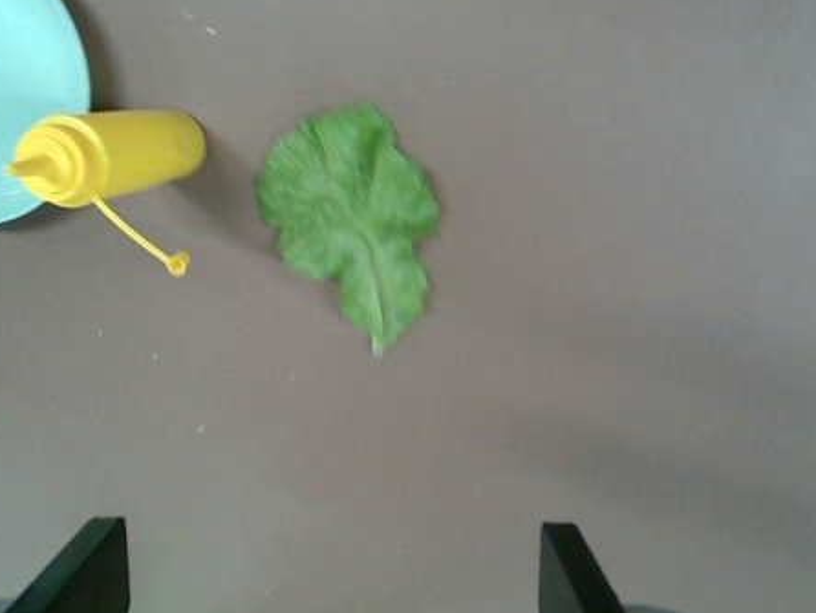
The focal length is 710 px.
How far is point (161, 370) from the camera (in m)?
0.541
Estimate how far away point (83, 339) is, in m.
0.543
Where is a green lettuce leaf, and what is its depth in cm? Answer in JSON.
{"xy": [348, 204], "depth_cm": 47.5}
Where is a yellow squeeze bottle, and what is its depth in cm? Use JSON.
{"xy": [75, 160], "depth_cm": 35.0}
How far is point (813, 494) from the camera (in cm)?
49.7
